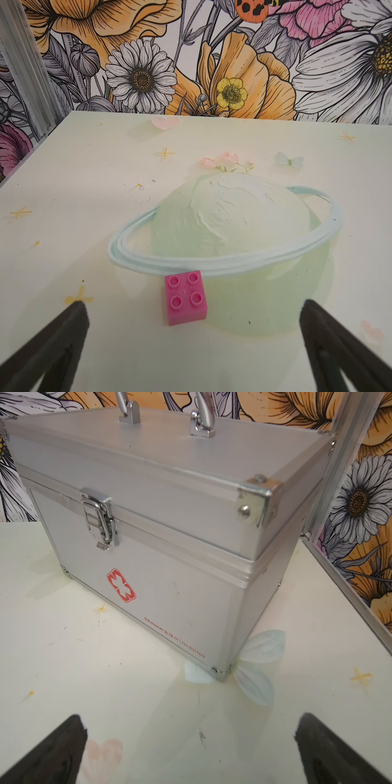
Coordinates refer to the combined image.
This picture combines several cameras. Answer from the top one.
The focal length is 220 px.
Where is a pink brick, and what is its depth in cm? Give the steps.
Position in the image: (185, 302)
Endpoints: (166, 301), (205, 294)
Size in the image = √((205 − 166)² + (301 − 294)²) = 40 px
Physical size ≈ 3.0 cm
Distance = focal length × physical size ÷ size in the image = 220 × 3.0 ÷ 40 = 16.5 cm
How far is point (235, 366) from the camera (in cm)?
16.0
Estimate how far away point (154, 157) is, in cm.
33.5
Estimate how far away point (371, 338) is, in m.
0.176
